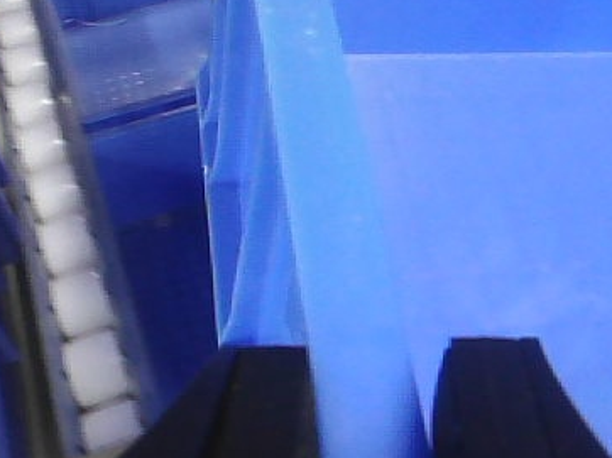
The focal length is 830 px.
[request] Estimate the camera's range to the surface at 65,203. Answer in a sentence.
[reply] The surface at 65,203 is at a depth of 18.2 in.
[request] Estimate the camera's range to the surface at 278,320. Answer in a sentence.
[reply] The surface at 278,320 is at a depth of 11.4 in.
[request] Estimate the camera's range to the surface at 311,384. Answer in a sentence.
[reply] The surface at 311,384 is at a depth of 4.2 in.
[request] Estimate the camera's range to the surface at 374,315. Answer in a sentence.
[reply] The surface at 374,315 is at a depth of 4.1 in.
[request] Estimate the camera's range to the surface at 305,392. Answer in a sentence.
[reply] The surface at 305,392 is at a depth of 4.0 in.
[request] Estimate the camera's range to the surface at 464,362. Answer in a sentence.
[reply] The surface at 464,362 is at a depth of 3.9 in.
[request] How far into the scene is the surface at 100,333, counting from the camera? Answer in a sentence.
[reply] The distance from the camera to the surface at 100,333 is 16.3 in.
